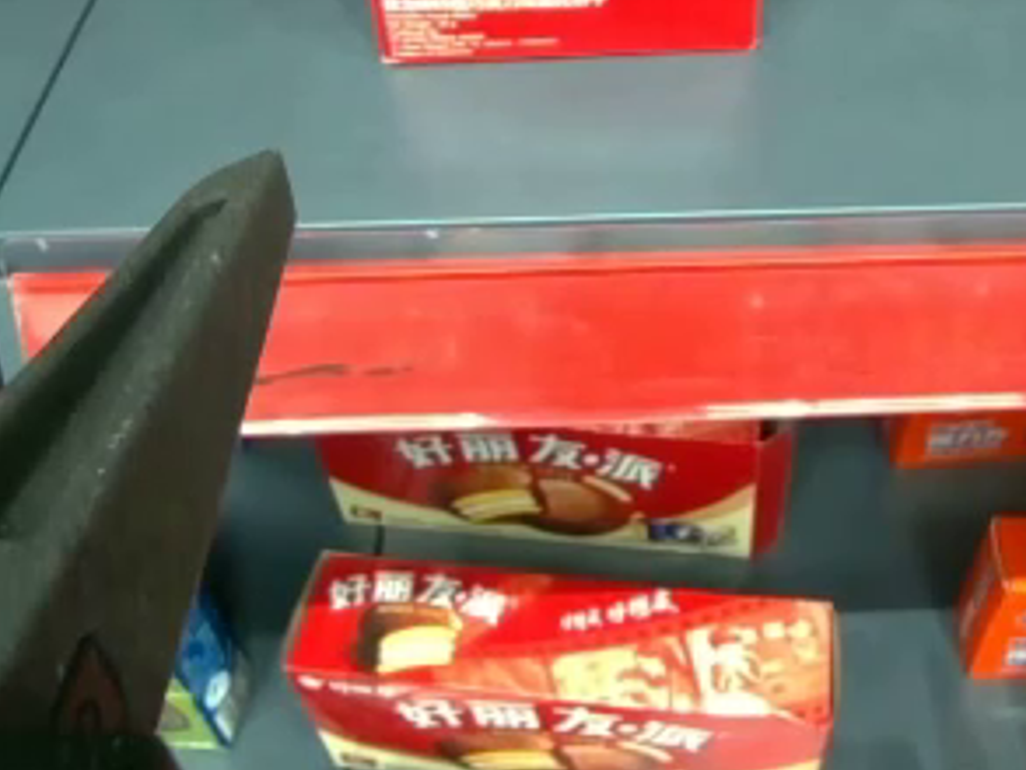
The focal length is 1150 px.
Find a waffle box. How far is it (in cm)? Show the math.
Position in the image: (607, 687)
Edge pixels: (287, 656), (830, 710)
Span in pixels = √((830 − 287)² + (710 − 656)²) = 546 px
Real span ≈ 22.4 cm
Depth = focal length × real span / span in pixels = 1150 × 22.4 / 546 = 47.2 cm
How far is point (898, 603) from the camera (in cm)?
59.4
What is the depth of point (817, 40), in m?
0.286
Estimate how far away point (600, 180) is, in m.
0.249
